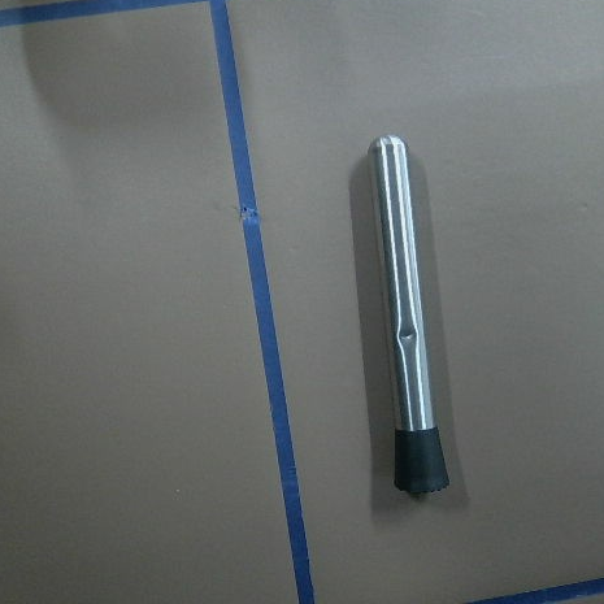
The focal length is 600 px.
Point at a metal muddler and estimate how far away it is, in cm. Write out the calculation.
Location: (420, 464)
Edge pixels: (394, 136), (422, 491)
Apparent size = sqrt((422 - 394)^2 + (491 - 136)^2) = 356 px
Physical size ≈ 20.5 cm
Depth = focal length * physical size / apparent size = 600 * 20.5 / 356 = 34.6 cm
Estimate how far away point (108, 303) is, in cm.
35.9
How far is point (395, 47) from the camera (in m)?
0.367
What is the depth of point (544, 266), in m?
0.375
